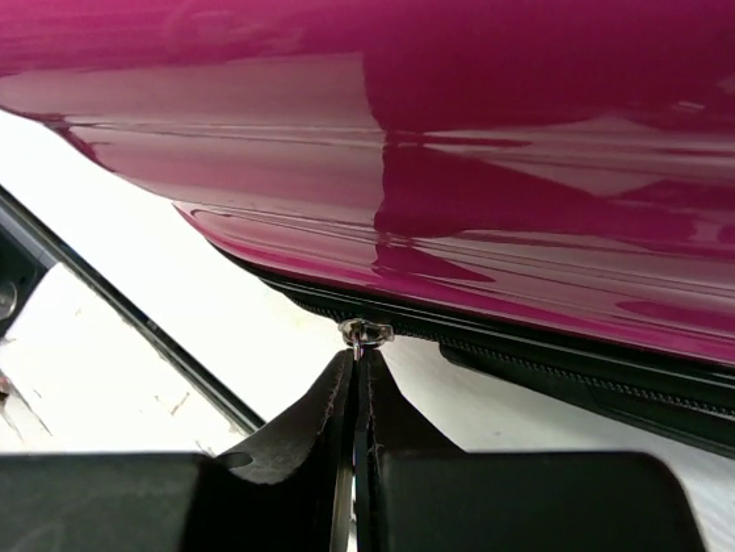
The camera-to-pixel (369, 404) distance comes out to 0.10 metres.
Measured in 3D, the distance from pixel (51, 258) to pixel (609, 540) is 0.43 metres.
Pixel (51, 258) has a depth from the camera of 0.38 metres.
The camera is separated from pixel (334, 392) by 0.11 metres.
